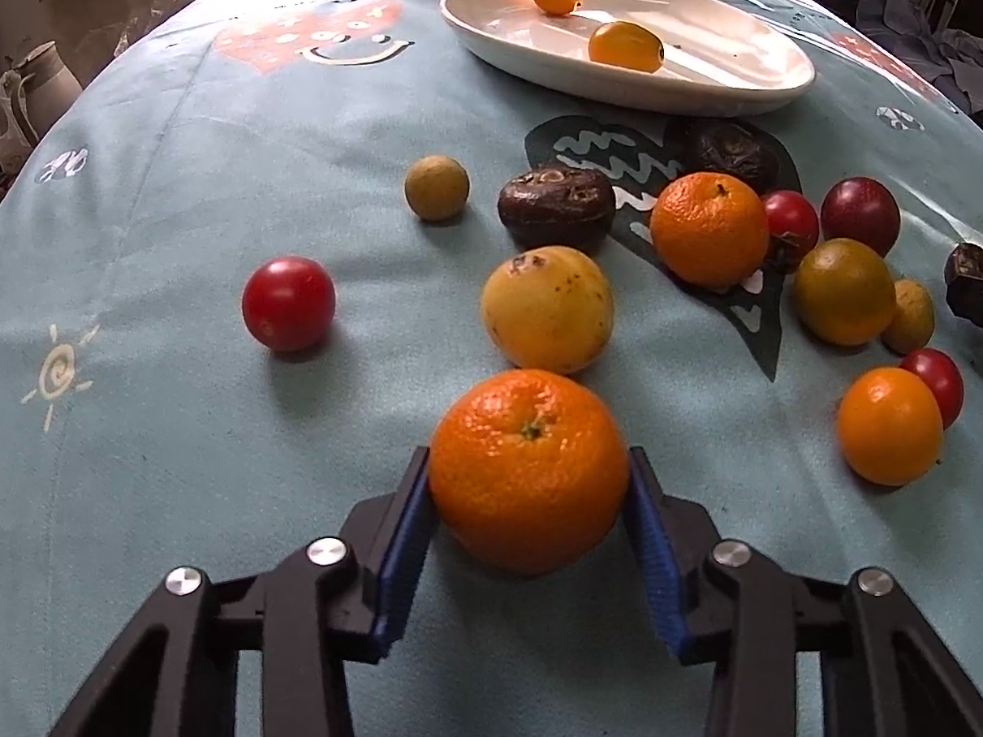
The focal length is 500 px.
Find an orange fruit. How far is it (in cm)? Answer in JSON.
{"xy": [529, 454], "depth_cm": 9.7}
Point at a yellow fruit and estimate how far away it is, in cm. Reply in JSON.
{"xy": [548, 301], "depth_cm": 12.9}
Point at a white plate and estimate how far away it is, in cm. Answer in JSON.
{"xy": [728, 62], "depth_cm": 30.8}
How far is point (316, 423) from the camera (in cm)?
13.4
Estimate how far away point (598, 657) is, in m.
0.100
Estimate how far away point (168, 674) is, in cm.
4.3
